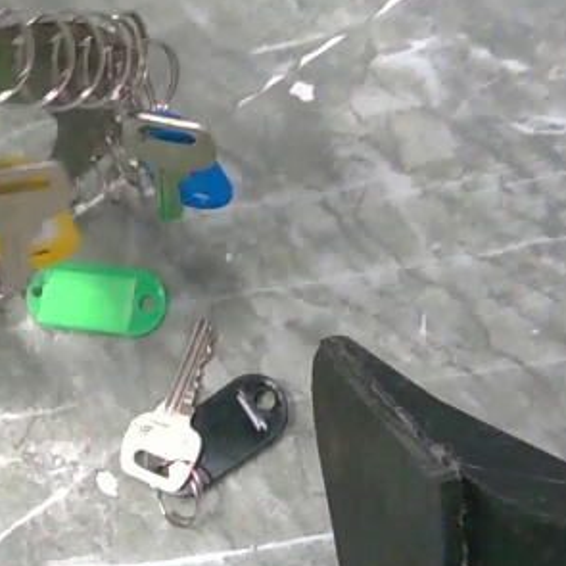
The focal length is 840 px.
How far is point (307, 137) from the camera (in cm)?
27.2
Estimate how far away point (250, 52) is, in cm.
28.5
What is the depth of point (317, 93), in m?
0.28
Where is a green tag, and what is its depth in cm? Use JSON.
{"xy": [85, 296], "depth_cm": 27.7}
